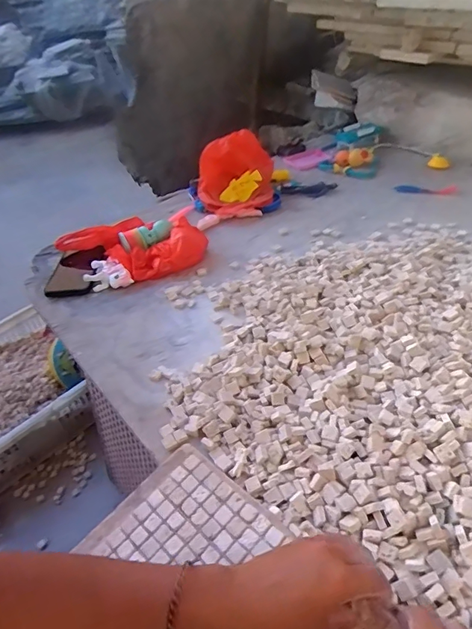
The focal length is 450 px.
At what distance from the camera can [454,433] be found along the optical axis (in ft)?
1.526

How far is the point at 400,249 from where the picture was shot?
2.529ft

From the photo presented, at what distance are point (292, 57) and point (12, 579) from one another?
138.8 centimetres

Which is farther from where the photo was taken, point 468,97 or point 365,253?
point 468,97

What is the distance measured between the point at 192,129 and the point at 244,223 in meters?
0.761

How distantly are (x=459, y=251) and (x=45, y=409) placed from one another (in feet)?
2.993

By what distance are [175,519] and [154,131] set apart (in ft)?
4.445

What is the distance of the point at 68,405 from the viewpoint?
42.39 inches

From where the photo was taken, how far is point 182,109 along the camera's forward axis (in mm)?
1433

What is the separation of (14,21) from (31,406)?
70.82 inches

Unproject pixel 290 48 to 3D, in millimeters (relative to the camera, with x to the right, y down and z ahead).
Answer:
(153, -750, 1270)

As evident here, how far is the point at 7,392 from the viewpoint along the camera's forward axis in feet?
3.428

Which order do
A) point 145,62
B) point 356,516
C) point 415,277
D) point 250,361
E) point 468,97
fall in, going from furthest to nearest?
1. point 145,62
2. point 468,97
3. point 415,277
4. point 250,361
5. point 356,516

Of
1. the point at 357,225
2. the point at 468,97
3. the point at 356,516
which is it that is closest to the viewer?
the point at 356,516

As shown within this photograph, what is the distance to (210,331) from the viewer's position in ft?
2.245

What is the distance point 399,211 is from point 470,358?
46.4cm

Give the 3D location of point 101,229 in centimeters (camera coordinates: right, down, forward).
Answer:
(-25.2, -16.0, 84.5)

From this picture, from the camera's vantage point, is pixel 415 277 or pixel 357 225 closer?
pixel 415 277

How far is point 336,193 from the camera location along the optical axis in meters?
1.009

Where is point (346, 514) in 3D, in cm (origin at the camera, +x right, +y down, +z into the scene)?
(10.5, 19.0, 42.7)

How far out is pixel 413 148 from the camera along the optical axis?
3.752 feet

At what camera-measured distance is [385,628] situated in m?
0.357

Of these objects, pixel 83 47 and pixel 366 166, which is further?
pixel 83 47
